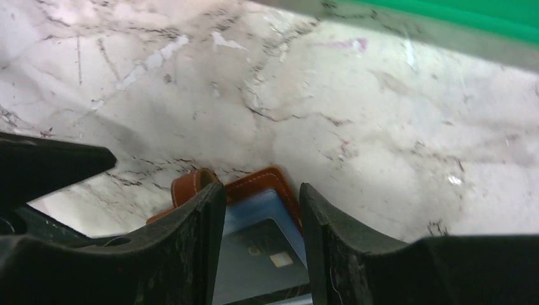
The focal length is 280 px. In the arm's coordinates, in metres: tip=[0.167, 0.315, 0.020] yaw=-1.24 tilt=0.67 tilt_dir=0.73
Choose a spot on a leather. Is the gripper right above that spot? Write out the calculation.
Leather: pixel (266, 179)
Spot straight below the gripper: (262, 187)
Error right in the picture ≈ 0.001 m
Error up in the picture ≈ 0.004 m
Picture right, in the arm's axes = (cos(yaw), sin(yaw)) = (cos(-1.24), sin(-1.24)) = (0.325, -0.946)
Picture up, in the arm's axes = (-sin(yaw), cos(yaw)) = (0.946, 0.325)
Move = error right * picture right + error up * picture up = 0.001 * (0.325, -0.946) + 0.004 * (0.946, 0.325) = (0.004, 0.000) m
Goal = tip + move = (0.167, 0.315) + (0.004, 0.000) = (0.171, 0.315) m
Distance to move = sqrt(0.004^2 + 0.000^2) = 0.004 m
Lined up (within 0.02 m)? 0.004 < 0.02, so yes
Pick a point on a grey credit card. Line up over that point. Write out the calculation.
Grey credit card: pixel (262, 276)
Spot straight below the gripper: (262, 187)
Error right in the picture ≈ -0.001 m
Error up in the picture ≈ -0.055 m
Picture right, in the arm's axes = (cos(yaw), sin(yaw)) = (cos(-1.24), sin(-1.24)) = (0.325, -0.946)
Picture up, in the arm's axes = (-sin(yaw), cos(yaw)) = (0.946, 0.325)
Move = error right * picture right + error up * picture up = -0.001 * (0.325, -0.946) + (-0.055) * (0.946, 0.325) = (-0.052, -0.017) m
Goal = tip + move = (0.167, 0.315) + (-0.052, -0.017) = (0.115, 0.298) m
Distance to move = sqrt((-0.052)^2 + (-0.017)^2) = 0.055 m
Lined up already (within 0.02 m)? 0.055 >= 0.02, so no
